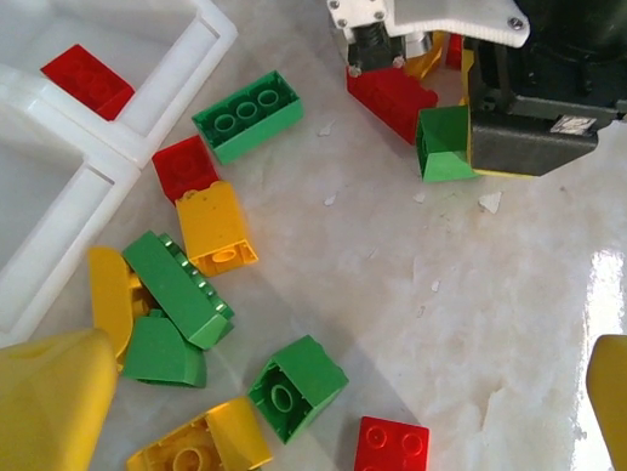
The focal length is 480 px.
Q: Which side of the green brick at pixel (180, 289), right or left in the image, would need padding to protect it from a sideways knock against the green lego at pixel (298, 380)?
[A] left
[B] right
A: B
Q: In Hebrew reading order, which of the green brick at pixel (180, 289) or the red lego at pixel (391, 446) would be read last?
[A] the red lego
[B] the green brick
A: B
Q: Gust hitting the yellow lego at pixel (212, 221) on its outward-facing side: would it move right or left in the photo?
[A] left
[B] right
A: B
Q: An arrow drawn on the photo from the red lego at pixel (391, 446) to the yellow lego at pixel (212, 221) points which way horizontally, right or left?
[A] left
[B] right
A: A
